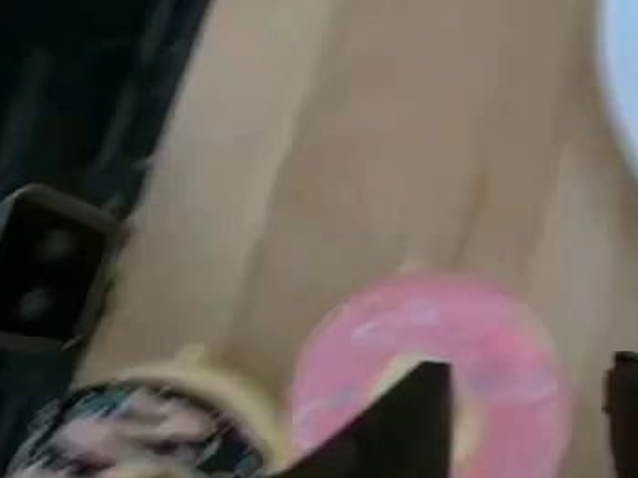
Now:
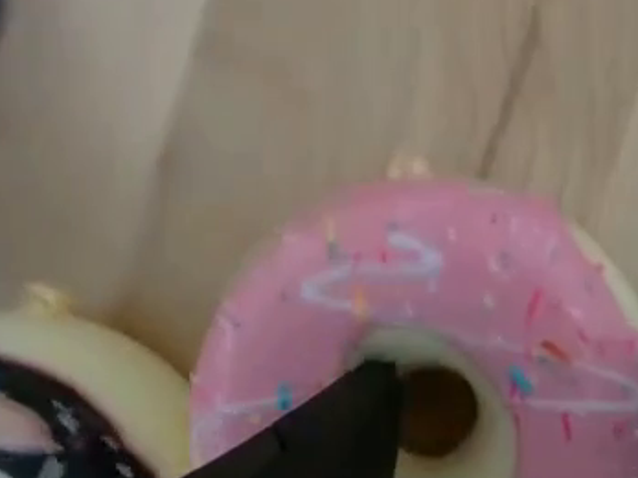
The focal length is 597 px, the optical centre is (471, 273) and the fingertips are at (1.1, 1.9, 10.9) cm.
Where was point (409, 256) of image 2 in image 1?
[419, 312]
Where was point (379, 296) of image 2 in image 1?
[401, 334]
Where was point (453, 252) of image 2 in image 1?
[445, 311]
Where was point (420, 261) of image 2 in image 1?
[425, 315]
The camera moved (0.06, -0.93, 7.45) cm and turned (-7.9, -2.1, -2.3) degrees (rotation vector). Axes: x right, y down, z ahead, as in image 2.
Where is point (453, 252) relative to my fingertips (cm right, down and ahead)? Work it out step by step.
Same point in image 1: (445, 311)
Lens distortion: small
Without the rotation = (445, 311) rotated by (7.9, 2.1, 2.3) degrees = (467, 228)
Shift in y = 228 - 252 = -24 px
Pixels from centre = 228 - 273 = -45 px
Depth = (focal length × move down - pixels from centre × move ahead) / shift = (597 × (-0.93) - (-45) × 7.45) / (-24) = (-555.21 - (-335.25)) / (-24) = -219.96 / (-24) = 9.2 cm
Right of the camera = (x - centre x) × depth / focal length = (453 - 471) × 9.2 / 597 = -0.3 cm
Down from the camera = (y - centre y) × depth / focal length = (252 - 273) × 9.2 / 597 = -0.3 cm
From the fingertips = (right, down, depth) - fingertips = (-0.3, -0.3, 9.2) - (1.1, 1.9, 10.9) = (-1.4, -2.2, -1.7) cm
Between the fingers? no
